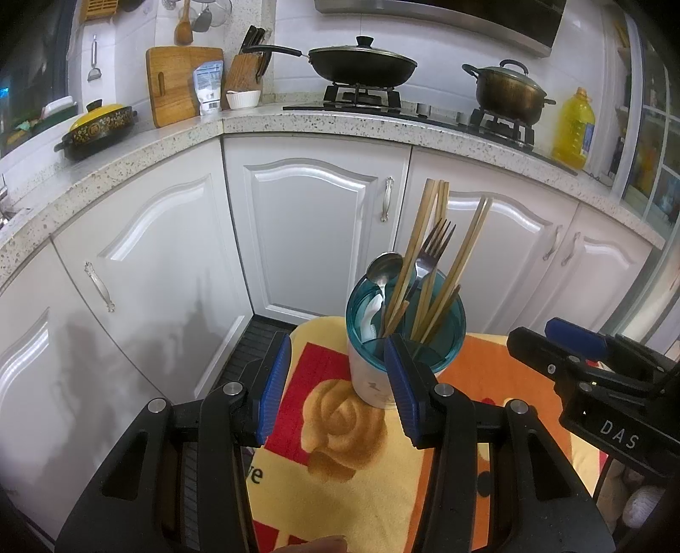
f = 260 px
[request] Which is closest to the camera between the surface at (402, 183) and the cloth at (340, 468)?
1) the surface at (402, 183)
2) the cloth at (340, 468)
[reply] 2)
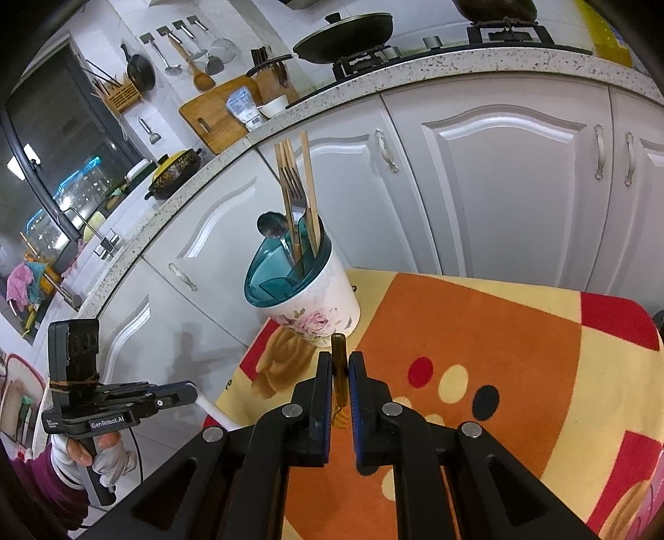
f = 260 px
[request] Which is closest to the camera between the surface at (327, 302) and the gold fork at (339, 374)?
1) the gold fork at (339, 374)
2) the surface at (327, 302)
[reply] 1)
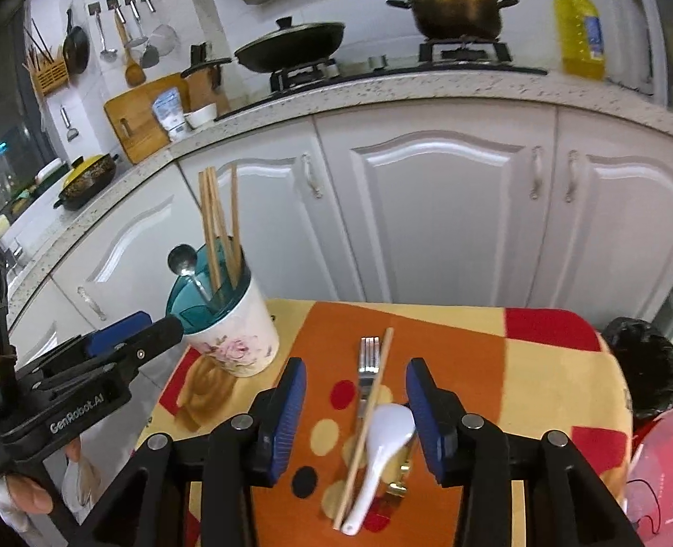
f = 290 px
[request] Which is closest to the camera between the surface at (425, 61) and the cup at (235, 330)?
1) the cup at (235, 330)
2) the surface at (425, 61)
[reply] 1)
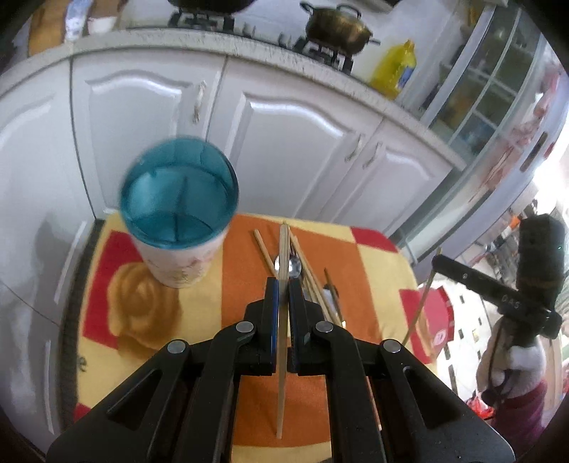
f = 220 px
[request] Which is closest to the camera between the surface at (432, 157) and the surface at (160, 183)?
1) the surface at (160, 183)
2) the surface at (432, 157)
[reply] 1)
